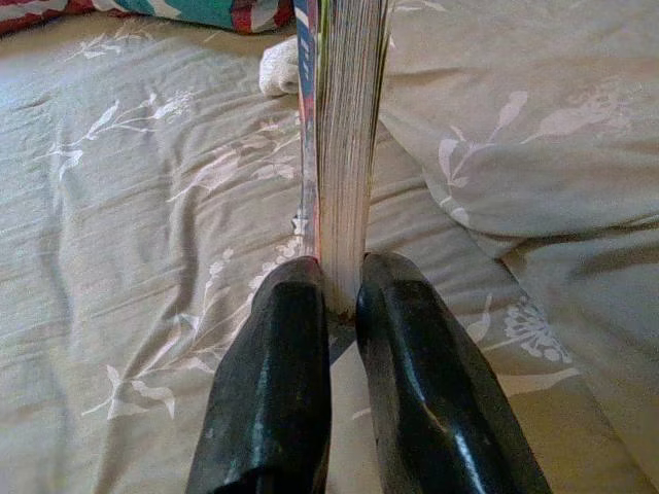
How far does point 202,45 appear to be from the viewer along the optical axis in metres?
0.614

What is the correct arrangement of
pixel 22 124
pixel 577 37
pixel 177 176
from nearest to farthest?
pixel 577 37
pixel 177 176
pixel 22 124

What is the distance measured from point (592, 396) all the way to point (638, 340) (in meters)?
0.064

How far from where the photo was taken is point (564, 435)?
26.7 cm

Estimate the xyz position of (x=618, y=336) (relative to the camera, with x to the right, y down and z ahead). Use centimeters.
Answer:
(17.1, 5.3, 23.8)

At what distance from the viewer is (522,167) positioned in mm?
283

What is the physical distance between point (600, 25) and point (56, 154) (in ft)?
2.077

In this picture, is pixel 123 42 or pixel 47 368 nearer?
pixel 47 368

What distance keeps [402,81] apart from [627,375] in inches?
11.52

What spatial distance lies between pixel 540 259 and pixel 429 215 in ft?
0.391

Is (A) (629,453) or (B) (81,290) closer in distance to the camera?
(A) (629,453)

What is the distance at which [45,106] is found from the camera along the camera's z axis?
2.040 ft

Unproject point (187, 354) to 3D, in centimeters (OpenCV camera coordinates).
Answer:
(-12.2, 9.7, 36.1)

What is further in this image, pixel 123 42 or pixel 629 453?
pixel 123 42

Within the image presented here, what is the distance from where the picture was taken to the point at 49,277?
445 millimetres

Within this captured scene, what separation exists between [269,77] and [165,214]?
8.48 inches

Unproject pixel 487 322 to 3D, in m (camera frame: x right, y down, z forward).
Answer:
(0.124, 0.060, 0.317)

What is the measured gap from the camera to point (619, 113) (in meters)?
0.267

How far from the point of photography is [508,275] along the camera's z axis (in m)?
0.330

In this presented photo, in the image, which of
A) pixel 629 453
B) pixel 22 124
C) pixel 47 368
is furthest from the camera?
pixel 22 124

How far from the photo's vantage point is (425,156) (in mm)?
360

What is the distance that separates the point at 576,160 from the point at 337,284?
24.2 centimetres

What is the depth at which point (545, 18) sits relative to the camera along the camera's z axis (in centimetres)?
33.9
